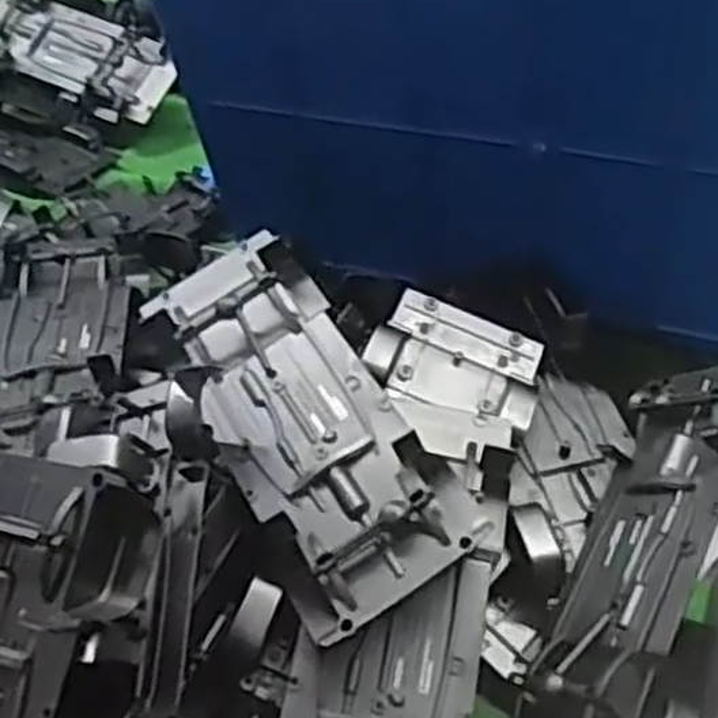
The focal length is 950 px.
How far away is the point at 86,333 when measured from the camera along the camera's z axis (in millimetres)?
471

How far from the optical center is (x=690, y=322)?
524 millimetres

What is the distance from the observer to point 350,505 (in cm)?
36.4

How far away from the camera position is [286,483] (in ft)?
1.236

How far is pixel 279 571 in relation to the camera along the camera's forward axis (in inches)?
15.03

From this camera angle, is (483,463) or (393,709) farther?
(483,463)

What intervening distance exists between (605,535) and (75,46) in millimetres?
620

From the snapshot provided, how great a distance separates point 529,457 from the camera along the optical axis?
1.446ft

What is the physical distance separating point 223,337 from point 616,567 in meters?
0.197

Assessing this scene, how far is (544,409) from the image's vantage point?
46.0 cm

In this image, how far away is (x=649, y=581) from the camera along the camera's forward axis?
0.353 meters

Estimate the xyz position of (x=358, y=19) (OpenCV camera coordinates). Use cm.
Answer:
(0.0, -16.6, 45.7)

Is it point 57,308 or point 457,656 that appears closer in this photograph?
point 457,656

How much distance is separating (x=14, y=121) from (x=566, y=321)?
1.847 ft

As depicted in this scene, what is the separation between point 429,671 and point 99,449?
0.146m

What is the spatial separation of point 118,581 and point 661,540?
0.648 feet

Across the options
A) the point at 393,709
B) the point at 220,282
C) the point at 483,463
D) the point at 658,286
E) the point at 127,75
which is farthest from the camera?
the point at 127,75

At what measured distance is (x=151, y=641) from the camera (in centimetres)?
32.3

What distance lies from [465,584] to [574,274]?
0.695 ft

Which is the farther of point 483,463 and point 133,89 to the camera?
point 133,89

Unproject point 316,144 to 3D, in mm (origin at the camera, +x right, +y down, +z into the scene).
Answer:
(-24, -122, 536)

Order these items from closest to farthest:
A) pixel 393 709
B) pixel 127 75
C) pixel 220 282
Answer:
1. pixel 393 709
2. pixel 220 282
3. pixel 127 75

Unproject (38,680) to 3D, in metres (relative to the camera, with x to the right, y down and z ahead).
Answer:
(-0.096, 0.096, 0.294)
